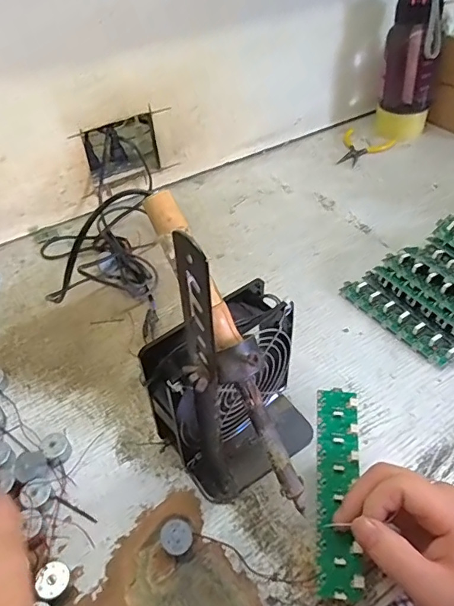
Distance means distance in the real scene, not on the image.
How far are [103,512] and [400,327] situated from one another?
1.089 feet

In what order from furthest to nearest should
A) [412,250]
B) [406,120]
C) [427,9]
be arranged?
1. [406,120]
2. [427,9]
3. [412,250]

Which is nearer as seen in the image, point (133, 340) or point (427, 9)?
point (133, 340)

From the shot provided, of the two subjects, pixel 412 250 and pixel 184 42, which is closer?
pixel 412 250

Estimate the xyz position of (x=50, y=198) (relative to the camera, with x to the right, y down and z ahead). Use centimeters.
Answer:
(-23.9, -14.1, 62.7)

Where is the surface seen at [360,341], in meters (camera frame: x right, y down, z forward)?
(0.139, 0.040, 0.482)

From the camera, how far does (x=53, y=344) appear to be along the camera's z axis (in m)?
0.49

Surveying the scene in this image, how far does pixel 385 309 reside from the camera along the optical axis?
49.4cm

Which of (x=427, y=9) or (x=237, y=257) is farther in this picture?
(x=427, y=9)

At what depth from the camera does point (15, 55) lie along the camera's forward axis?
531 millimetres

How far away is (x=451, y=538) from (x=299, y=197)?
51.2 centimetres

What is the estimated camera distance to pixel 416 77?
778mm

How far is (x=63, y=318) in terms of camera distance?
0.52m

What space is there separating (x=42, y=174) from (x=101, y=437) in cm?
36.7

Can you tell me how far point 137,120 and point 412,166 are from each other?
0.44 metres

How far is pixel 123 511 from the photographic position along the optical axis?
0.36 metres

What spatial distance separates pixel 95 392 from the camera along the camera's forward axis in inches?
17.58

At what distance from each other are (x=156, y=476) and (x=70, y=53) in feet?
1.64

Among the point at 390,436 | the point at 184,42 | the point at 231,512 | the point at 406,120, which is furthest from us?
the point at 406,120

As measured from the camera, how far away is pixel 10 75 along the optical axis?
53.3cm

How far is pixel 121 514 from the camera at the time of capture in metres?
0.36

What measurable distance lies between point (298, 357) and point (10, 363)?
0.961ft

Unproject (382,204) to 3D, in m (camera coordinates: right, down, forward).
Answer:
(0.224, -0.142, 0.668)
